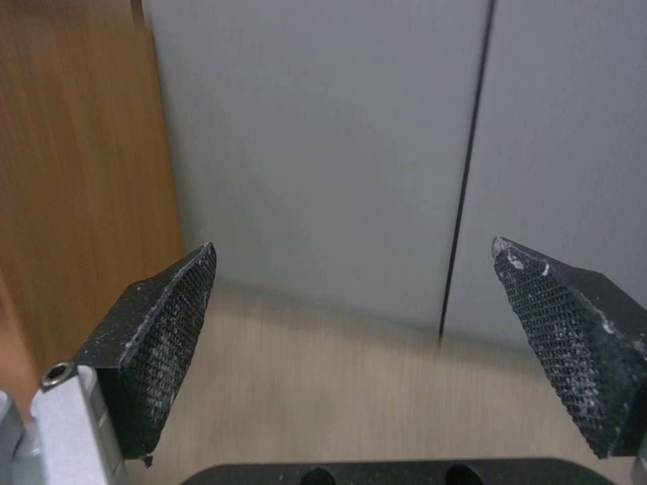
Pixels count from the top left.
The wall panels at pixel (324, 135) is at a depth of 0.502 m.
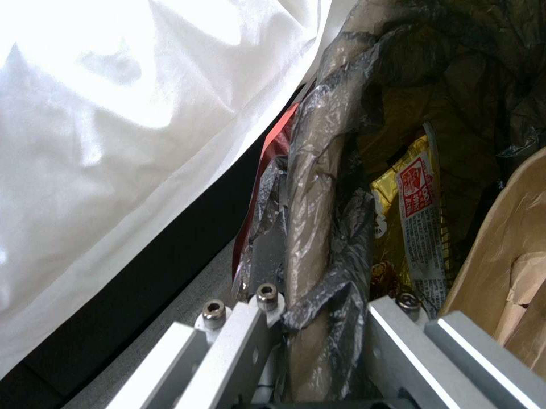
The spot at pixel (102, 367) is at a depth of 0.303 m.
